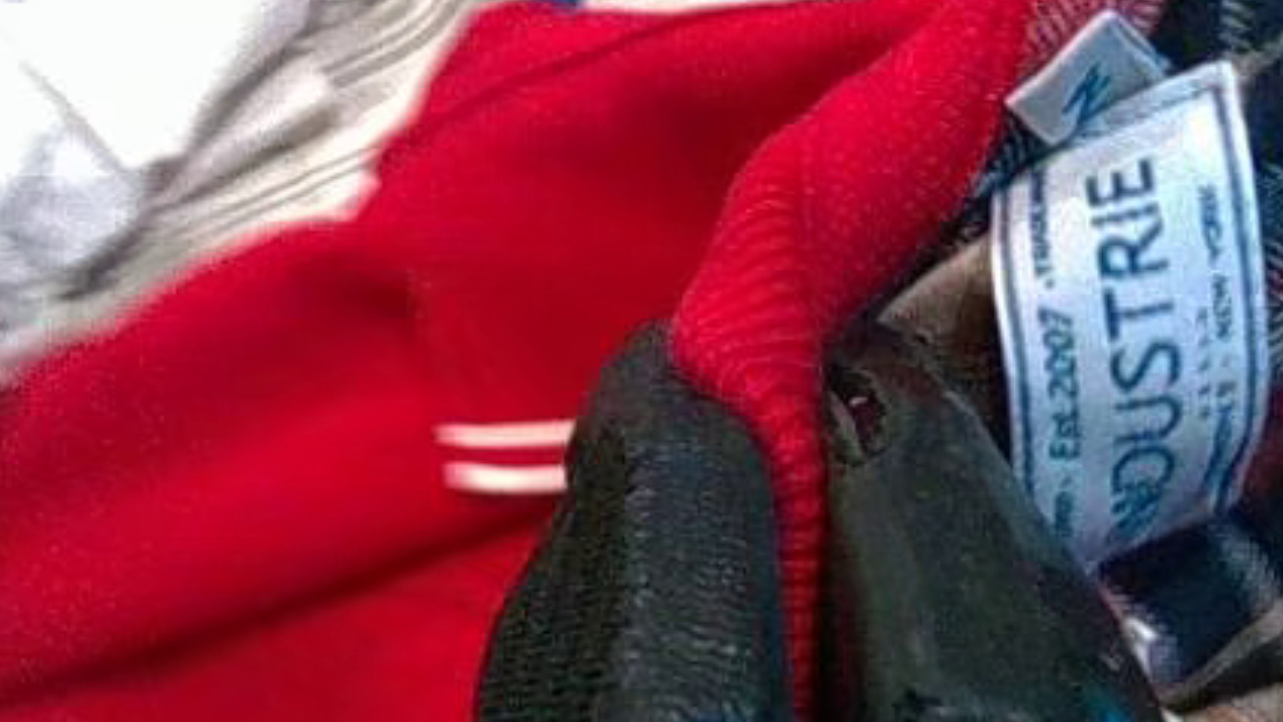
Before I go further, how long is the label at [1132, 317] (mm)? 32 millimetres
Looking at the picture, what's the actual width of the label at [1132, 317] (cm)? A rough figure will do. 2 centimetres
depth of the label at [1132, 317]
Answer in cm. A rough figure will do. 9 centimetres
